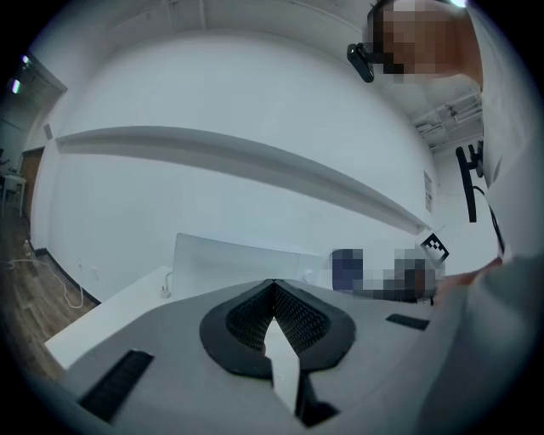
Which of the spot at (298, 99) and the spot at (210, 121) is the camera farther from?
(A) the spot at (298, 99)
(B) the spot at (210, 121)
(A)

is the camera less than 310mm away from the spot at (331, 155)
(A) No
(B) Yes
(A)

Next, the distance between the spot at (215, 161) and the spot at (331, 155).
(A) 389mm
(B) 721mm
(B)

At what distance from the camera does the spot at (284, 114) appear?
(A) 356mm
(B) 649mm
(B)

Looking at this photo, what's the depth of the spot at (215, 161)?
(A) 721mm
(B) 430mm
(A)

